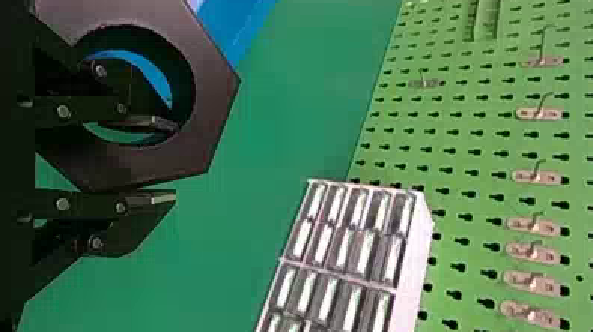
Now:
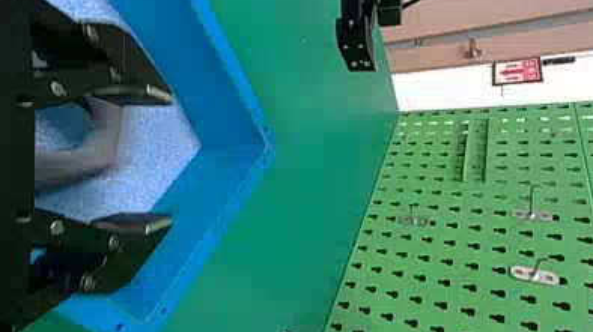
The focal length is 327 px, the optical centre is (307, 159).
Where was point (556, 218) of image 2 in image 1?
[565, 61]
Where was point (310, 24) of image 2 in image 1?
out of view
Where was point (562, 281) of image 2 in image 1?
[564, 115]
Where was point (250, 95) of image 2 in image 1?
out of view
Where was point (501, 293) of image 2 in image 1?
[506, 133]
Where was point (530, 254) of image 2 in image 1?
[536, 97]
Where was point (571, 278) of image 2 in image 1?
[573, 111]
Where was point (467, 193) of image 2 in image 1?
[477, 50]
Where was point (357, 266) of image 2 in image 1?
[371, 130]
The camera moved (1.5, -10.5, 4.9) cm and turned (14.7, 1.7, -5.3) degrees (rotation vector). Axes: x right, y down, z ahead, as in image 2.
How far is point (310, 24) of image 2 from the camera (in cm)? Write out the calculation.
In image 1: out of view, so can't triangulate
Estimated depth ≈ 66.6 cm
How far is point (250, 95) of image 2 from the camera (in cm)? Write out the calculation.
In image 1: out of view, so can't triangulate
Estimated depth ≈ 34.0 cm
